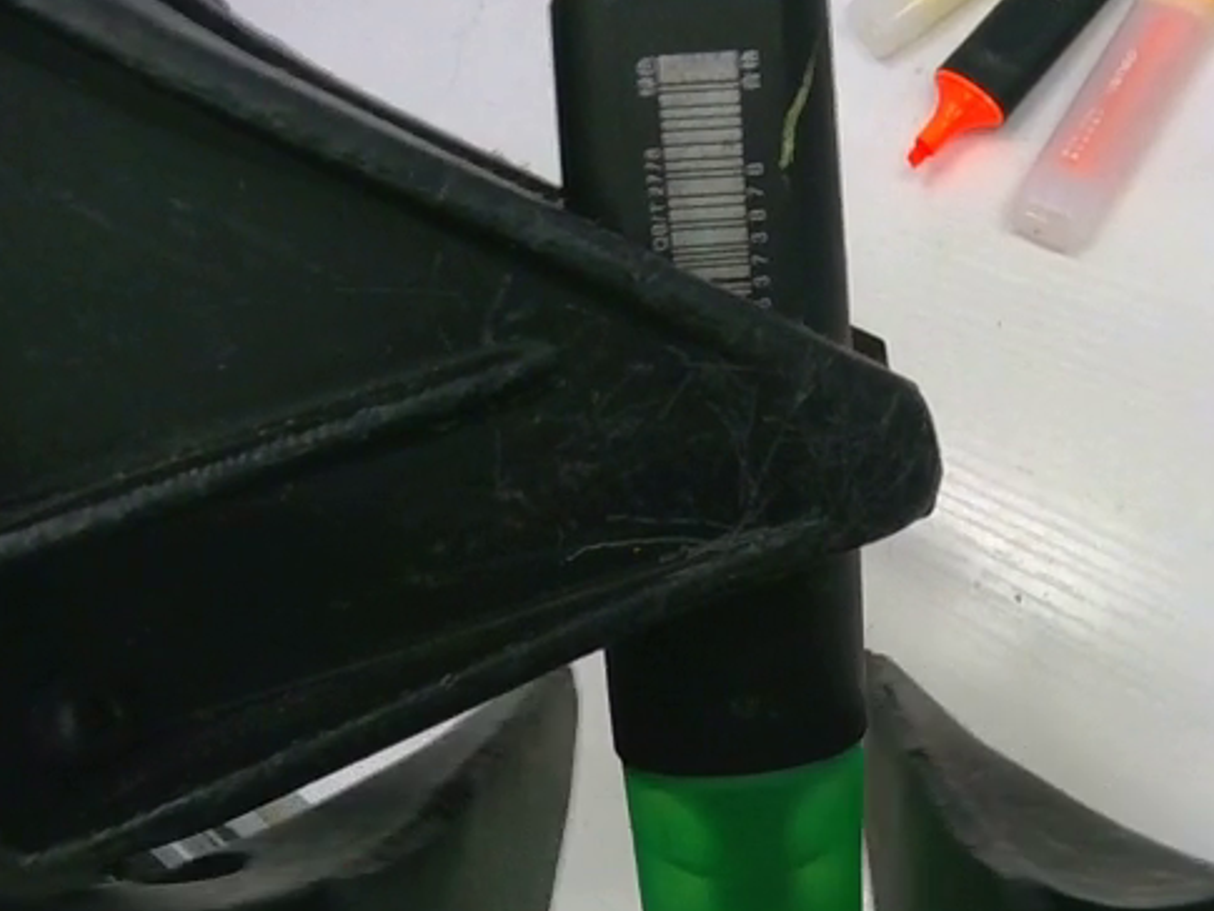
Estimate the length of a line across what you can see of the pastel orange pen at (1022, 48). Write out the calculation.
Real size ≈ 2.4 cm
Edges: (987, 17), (1047, 70)
Size in pixels = sqrt((1047 - 987)^2 + (70 - 17)^2) = 80 px
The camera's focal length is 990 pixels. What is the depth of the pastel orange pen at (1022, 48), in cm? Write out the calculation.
Distance from the camera = focal length * real size / size in pixels = 990 * 2.4 / 80 = 29.7 cm
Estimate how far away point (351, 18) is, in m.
0.414
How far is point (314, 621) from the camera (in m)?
0.080
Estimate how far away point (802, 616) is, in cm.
9.7
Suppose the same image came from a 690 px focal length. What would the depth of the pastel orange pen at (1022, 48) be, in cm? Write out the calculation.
Distance from the camera = focal length * real size / size in pixels = 690 * 2.4 / 80 = 20.7 cm
